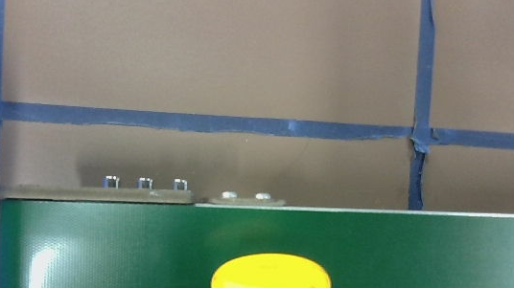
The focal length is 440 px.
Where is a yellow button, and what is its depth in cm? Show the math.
Position in the image: (269, 284)
Edges: (211, 284), (330, 284)
Span in pixels = 330 − 211 = 119 px
Real span ≈ 4.0 cm
Depth = focal length × real span / span in pixels = 440 × 4.0 / 119 = 14.8 cm
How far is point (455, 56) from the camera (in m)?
0.269
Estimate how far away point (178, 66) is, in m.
0.251
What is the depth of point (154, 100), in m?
0.250
